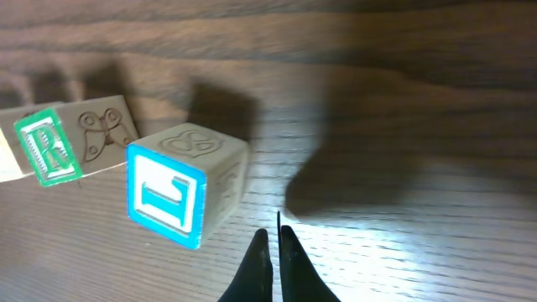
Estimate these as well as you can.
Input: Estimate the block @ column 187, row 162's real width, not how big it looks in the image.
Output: My estimate is 42 millimetres.
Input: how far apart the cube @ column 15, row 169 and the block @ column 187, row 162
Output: It comes to 91 millimetres.
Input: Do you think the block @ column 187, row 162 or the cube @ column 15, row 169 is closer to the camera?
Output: The block sits closer.
